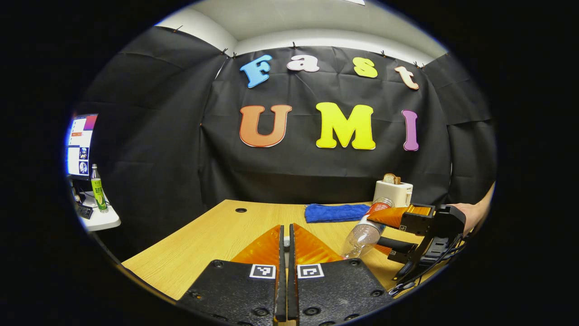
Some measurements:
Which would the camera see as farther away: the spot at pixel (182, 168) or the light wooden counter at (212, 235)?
the spot at pixel (182, 168)
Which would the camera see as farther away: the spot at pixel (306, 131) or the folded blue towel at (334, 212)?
the spot at pixel (306, 131)
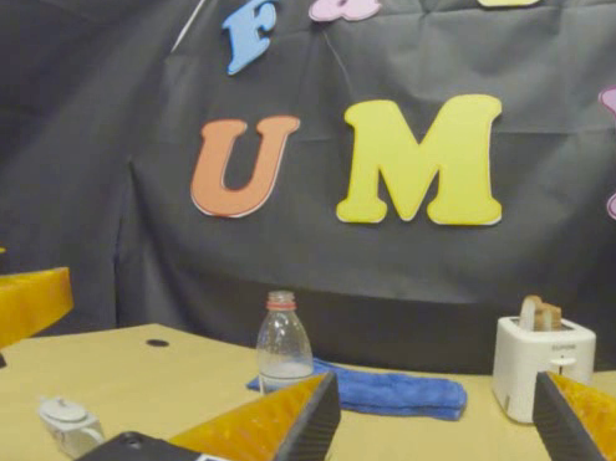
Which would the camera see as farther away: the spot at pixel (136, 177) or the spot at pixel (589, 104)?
the spot at pixel (136, 177)
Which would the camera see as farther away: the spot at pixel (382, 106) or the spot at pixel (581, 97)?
the spot at pixel (382, 106)
